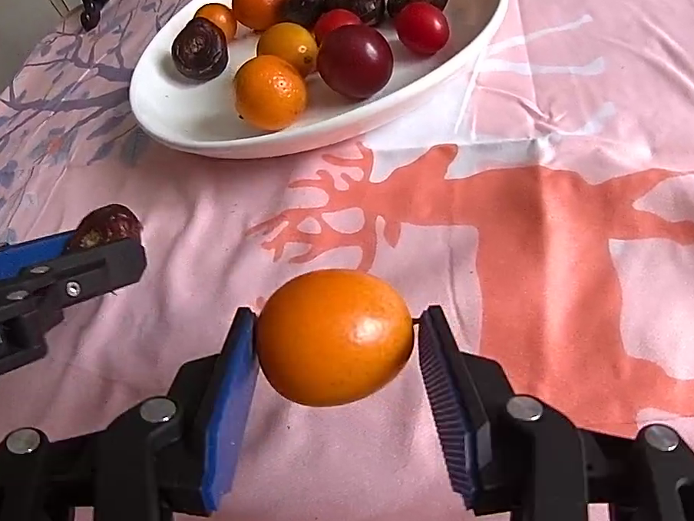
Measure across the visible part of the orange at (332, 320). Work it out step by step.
Real span ~ 3.4 cm
Endpoints: (328, 269), (341, 406)
Span in pixels = sqrt((341 - 328)**2 + (406 - 269)**2) = 138 px
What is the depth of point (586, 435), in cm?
7.2
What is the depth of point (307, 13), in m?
0.300
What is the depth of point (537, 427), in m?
0.070
